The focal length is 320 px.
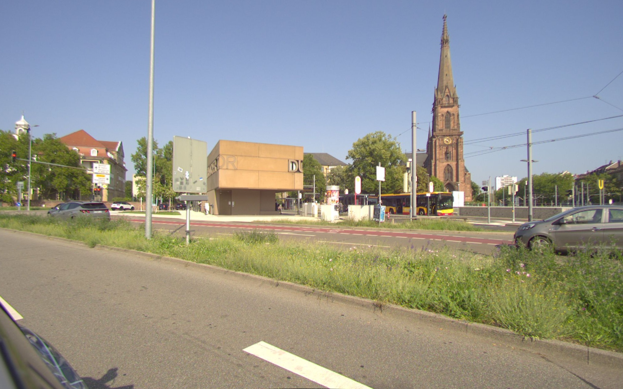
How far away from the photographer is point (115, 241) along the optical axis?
32.2 feet

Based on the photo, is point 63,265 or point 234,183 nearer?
point 63,265

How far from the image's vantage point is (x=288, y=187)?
35082 millimetres

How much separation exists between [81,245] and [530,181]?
93.3 feet

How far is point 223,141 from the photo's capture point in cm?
3262

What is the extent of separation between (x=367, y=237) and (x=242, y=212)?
2441 cm

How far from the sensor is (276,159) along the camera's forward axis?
34.7 metres

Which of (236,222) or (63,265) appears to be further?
(236,222)

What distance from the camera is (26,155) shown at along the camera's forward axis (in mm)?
78584

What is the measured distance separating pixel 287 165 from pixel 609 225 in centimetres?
2862

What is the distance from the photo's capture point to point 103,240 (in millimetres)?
10205

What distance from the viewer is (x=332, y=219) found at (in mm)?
21211

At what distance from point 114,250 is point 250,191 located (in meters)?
27.8

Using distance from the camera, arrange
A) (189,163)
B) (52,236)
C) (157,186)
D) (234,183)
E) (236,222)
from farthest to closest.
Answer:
(157,186)
(234,183)
(236,222)
(52,236)
(189,163)

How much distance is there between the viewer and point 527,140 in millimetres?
25002

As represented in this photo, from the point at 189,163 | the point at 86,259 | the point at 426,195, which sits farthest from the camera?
the point at 426,195

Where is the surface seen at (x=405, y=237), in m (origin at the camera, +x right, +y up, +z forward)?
(4.24, -1.84, 13.89)

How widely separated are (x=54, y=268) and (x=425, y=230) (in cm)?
1529

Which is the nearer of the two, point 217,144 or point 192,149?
point 192,149

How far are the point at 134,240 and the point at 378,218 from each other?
40.9ft

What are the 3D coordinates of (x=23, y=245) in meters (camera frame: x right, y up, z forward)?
(-10.07, -1.79, 11.50)

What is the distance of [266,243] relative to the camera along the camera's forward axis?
9553mm

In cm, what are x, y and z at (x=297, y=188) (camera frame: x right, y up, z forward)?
(-98, 52, 3553)
